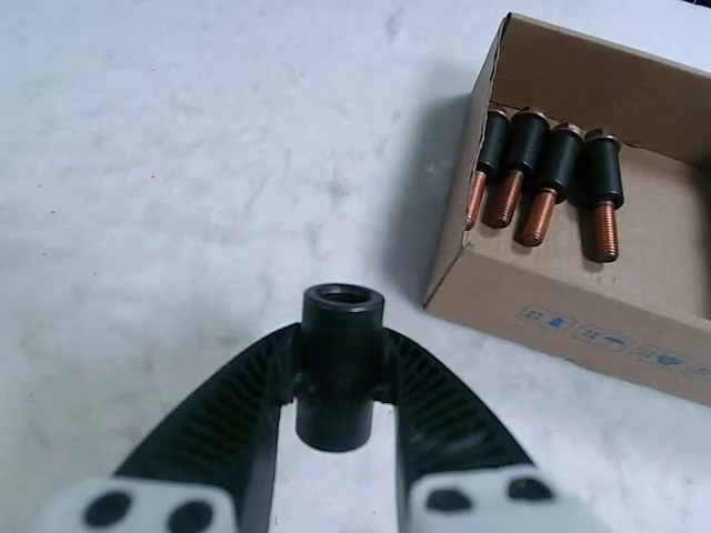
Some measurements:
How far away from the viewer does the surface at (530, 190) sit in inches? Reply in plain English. 9.6in from the camera.
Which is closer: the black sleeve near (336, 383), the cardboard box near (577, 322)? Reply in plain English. It's the black sleeve.
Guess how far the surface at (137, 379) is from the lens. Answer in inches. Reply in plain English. Maybe 7.2in.
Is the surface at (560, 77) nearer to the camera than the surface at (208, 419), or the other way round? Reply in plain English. The surface at (208, 419), by the look of it.
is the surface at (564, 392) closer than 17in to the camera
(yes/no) yes
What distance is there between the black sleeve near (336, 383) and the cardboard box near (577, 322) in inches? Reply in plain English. Roughly 4.2in in a straight line.
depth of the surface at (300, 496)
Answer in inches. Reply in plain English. Somewhere near 6.7in.
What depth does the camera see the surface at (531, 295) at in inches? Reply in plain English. I'd say 7.1in.
